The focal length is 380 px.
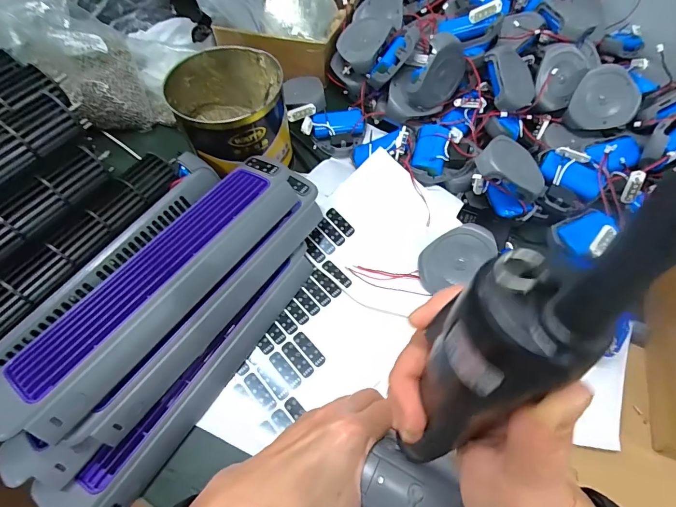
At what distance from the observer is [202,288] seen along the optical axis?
323 mm

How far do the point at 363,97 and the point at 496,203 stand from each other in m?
0.225

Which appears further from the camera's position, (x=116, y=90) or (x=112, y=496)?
(x=116, y=90)

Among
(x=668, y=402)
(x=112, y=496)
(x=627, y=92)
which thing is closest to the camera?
(x=112, y=496)

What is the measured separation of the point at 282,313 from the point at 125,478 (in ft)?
0.599

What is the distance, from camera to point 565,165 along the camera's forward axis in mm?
423

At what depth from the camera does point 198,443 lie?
0.335 m

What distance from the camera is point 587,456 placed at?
320mm

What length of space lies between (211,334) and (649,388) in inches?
15.73

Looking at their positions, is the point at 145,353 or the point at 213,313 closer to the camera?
the point at 145,353

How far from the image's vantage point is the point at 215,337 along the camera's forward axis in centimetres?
33.8

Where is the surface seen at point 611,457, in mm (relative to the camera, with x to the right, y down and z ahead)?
(227, 170, 316)

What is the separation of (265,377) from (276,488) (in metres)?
0.136

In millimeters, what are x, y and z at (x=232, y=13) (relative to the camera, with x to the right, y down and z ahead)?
(-149, -338, 535)

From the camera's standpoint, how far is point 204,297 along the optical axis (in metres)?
0.325

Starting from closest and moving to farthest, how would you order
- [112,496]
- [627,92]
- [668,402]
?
[112,496], [668,402], [627,92]

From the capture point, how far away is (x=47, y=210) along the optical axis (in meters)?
0.323

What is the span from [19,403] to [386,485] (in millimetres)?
246

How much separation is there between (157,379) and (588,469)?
1.186 feet

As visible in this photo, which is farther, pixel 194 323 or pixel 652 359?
pixel 652 359

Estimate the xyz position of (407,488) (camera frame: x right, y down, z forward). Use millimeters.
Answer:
(45, 152, 245)

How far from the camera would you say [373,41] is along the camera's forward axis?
1.594 ft

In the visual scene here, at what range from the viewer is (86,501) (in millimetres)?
285
